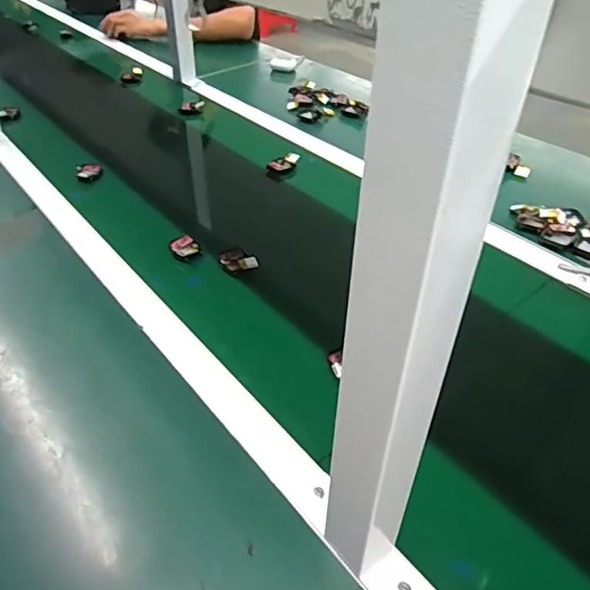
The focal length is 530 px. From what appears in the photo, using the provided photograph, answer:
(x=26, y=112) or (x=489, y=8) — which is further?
(x=26, y=112)

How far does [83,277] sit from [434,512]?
1.580 feet

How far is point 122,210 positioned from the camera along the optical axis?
757mm

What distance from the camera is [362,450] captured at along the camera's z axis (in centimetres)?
31.7

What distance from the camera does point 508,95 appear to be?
185 millimetres

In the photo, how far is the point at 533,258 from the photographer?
27.74 inches

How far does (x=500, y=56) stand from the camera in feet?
0.558

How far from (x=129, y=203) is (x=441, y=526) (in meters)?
0.574

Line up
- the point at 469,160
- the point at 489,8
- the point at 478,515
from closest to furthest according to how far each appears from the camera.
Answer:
the point at 489,8, the point at 469,160, the point at 478,515

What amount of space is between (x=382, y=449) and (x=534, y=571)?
0.757ft

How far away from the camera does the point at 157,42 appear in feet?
4.646

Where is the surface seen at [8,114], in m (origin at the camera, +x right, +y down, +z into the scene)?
(-0.568, -0.360, 1.007)

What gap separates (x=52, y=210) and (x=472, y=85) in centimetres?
90.6

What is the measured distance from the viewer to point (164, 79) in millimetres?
1212

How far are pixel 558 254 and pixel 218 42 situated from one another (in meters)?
0.946

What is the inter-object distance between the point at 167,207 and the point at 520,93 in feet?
4.108

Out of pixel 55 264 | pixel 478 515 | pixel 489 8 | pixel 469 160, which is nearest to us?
pixel 489 8

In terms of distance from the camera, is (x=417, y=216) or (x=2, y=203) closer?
(x=417, y=216)

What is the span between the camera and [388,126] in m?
0.203

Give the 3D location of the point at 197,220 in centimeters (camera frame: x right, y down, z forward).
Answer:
(-26.0, -20.0, 138.5)

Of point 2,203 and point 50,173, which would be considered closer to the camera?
point 2,203

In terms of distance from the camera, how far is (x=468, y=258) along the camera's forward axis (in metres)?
0.238

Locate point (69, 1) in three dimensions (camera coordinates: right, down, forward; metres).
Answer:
(-0.679, -0.886, 1.527)
